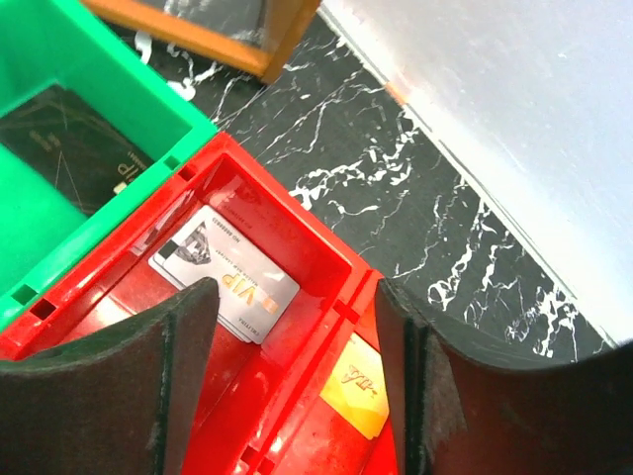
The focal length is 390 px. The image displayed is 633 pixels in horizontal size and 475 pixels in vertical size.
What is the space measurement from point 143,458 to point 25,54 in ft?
0.79

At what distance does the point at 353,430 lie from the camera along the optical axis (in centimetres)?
28.6

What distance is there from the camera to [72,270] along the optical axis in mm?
168

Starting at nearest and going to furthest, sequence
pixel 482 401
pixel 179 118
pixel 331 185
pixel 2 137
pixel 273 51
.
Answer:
pixel 482 401 → pixel 179 118 → pixel 2 137 → pixel 273 51 → pixel 331 185

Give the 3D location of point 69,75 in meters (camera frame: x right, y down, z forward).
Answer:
(-0.154, -0.103, 0.239)

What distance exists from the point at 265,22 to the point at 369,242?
21.9 centimetres

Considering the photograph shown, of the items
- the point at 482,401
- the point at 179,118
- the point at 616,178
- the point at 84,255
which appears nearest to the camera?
the point at 482,401

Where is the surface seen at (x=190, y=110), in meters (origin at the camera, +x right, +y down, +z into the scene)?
(-0.069, -0.072, 0.212)

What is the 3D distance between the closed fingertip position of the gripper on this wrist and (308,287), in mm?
130

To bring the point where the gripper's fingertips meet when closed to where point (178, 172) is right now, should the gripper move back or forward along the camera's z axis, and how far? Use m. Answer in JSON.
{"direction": "forward", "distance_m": 0.051}

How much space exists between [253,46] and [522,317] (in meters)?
0.38

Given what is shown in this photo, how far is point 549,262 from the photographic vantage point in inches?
17.82

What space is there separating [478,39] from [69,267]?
1.215ft

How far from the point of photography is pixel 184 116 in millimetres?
210

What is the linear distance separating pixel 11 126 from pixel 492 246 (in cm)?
42.2

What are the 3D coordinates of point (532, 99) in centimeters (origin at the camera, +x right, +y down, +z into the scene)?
(20.2, -13.3, 36.1)

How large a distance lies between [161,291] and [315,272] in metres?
0.10

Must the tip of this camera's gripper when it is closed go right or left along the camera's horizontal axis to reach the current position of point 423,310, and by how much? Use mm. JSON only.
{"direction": "right", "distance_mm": 37}

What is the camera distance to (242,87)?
0.32m

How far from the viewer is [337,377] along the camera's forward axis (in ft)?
0.95

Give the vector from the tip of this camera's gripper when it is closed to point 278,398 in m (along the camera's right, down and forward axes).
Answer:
(-0.011, 0.061, 0.043)

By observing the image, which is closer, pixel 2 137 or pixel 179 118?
pixel 179 118

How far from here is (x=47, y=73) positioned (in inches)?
9.50

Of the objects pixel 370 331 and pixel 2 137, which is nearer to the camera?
pixel 2 137

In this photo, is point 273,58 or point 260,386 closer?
point 260,386

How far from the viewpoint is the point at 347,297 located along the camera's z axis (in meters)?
0.23

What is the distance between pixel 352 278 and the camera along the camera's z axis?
0.23 m
